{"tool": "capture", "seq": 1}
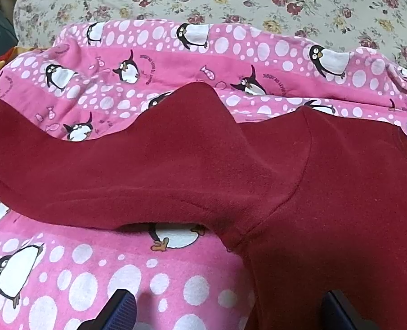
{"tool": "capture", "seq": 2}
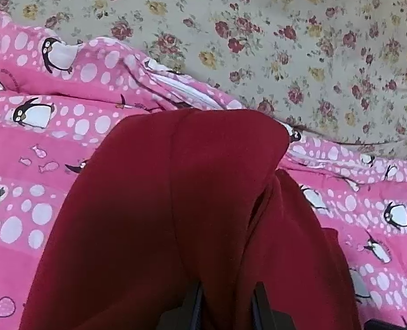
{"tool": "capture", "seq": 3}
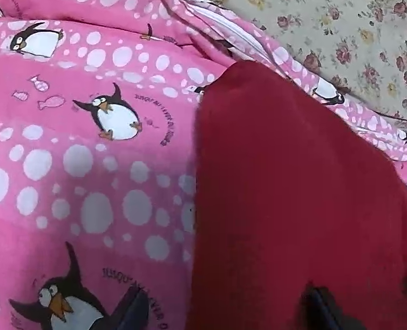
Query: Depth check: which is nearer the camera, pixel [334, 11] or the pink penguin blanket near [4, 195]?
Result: pink penguin blanket near [4, 195]
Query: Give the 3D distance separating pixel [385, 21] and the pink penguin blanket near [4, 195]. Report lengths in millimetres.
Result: 502
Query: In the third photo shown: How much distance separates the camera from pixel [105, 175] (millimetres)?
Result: 156
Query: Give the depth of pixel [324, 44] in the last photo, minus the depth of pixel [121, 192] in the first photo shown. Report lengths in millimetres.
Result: 152
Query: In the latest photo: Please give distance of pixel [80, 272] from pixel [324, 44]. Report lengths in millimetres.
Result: 354
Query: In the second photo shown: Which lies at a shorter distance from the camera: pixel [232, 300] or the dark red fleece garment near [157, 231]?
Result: pixel [232, 300]
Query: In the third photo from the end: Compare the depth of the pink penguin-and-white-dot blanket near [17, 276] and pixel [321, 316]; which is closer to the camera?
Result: pixel [321, 316]
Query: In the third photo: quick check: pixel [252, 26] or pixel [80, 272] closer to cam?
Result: pixel [80, 272]
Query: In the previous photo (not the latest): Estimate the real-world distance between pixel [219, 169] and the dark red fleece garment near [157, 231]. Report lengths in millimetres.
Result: 43
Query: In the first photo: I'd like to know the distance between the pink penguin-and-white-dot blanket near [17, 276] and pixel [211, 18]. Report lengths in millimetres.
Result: 418
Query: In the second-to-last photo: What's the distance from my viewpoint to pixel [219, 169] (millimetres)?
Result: 133
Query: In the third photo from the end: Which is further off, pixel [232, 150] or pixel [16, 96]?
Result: pixel [16, 96]
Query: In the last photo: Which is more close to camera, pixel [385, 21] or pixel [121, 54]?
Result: pixel [121, 54]
